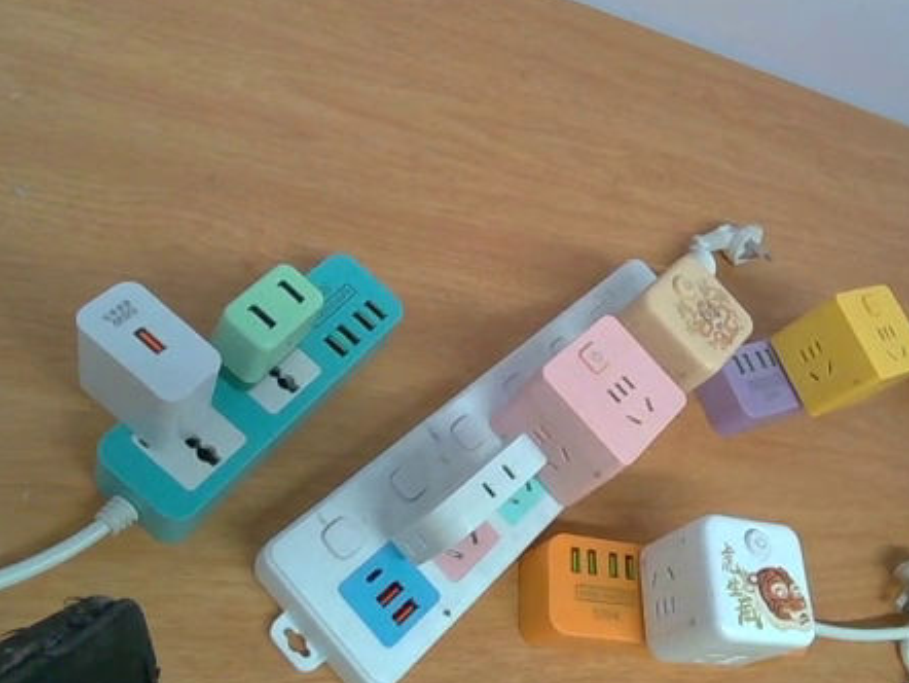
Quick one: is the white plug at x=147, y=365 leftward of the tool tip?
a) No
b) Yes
b)
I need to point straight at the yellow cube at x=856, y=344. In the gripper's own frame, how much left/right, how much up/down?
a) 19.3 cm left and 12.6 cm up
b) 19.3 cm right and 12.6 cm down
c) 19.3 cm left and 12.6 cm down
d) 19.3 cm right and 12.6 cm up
b)
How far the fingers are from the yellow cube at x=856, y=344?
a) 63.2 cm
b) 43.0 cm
b)
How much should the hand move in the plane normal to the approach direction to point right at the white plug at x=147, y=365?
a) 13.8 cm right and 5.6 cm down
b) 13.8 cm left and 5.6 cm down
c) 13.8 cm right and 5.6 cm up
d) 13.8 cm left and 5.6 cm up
b)
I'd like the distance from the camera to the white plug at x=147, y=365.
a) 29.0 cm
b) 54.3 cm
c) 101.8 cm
a)
